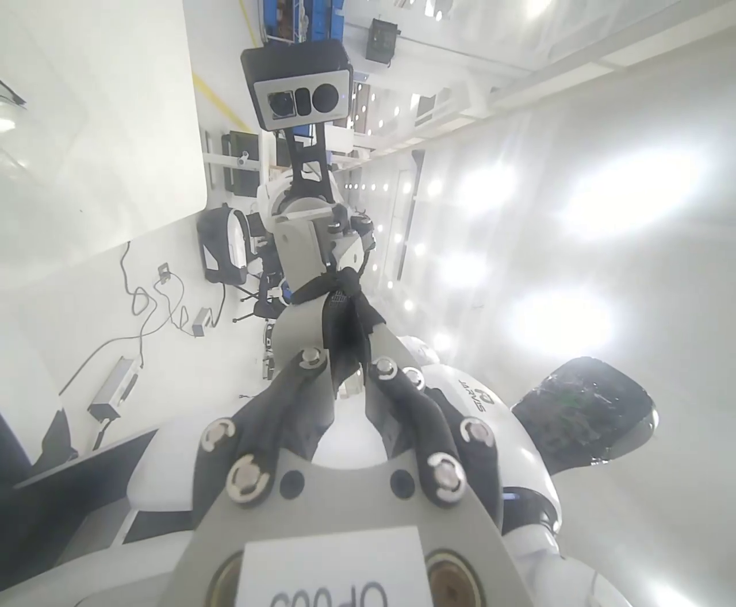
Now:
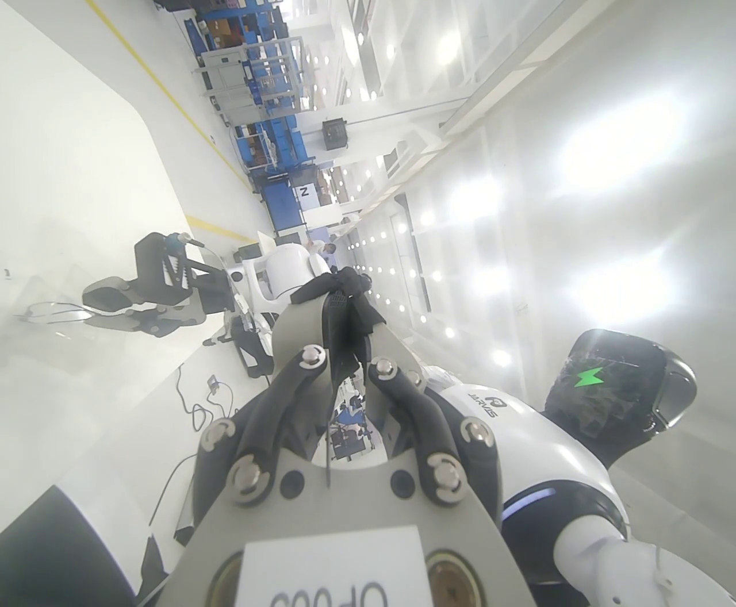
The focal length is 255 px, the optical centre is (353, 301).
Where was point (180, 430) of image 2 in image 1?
[116, 309]
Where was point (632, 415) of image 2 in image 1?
[592, 443]
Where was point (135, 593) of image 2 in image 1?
[32, 463]
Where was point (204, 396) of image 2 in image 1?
[151, 282]
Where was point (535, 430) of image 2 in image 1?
[513, 434]
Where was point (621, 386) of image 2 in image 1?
[597, 417]
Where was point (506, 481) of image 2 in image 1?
hidden
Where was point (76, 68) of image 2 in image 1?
out of view
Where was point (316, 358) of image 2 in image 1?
moved
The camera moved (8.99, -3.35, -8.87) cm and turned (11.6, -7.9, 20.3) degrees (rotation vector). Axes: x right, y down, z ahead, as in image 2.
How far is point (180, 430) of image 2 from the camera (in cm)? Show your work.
Same point in image 1: (116, 309)
Lens distortion: small
With the camera's turn undone = (116, 309) rotated by (-11.6, 7.9, -20.3) degrees = (188, 430)
Disparity in x = 188 - 180 = 8 px, too small to triangulate
Depth by eye ≈ 137.1 cm
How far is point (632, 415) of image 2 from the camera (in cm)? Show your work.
Same point in image 1: (592, 443)
Lens distortion: small
With the camera's turn undone = (592, 443) rotated by (-11.6, 7.9, -20.3) degrees = (766, 419)
Disparity in x = 766 - 632 = 134 px
Pixels from centre = 766 - 353 = 413 px
Depth = (focal length · move right - pixels from centre · move ahead) / disparity = (255 · 8.99 - 413 · (-8.87)) / 134 = (2292.45 - (-3663.31)) / 134 = 5955.76 / 134 = 44.4 cm
